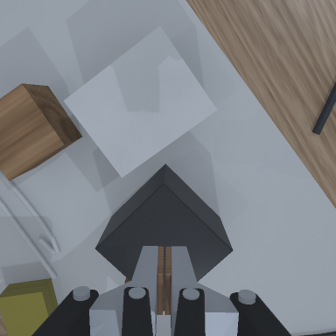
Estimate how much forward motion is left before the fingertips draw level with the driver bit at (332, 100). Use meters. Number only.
0.119
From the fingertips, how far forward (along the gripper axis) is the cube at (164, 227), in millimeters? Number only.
65
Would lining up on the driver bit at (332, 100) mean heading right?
yes
